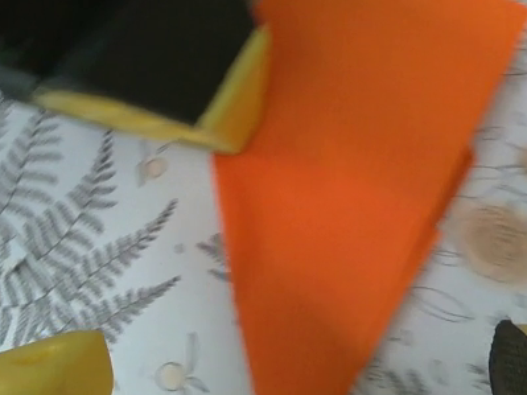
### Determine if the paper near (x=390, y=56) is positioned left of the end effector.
No

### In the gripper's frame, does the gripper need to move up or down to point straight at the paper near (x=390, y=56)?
Up

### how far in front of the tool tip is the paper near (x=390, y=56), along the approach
Roughly 0.128 m

